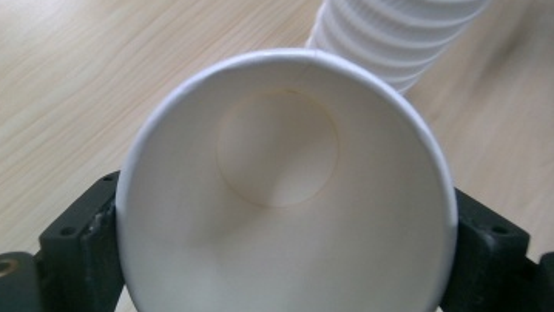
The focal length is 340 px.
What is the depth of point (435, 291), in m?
0.07
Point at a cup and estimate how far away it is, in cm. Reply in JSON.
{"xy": [286, 201], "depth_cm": 13.1}
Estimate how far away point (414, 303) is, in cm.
7.8
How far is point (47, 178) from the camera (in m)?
0.21
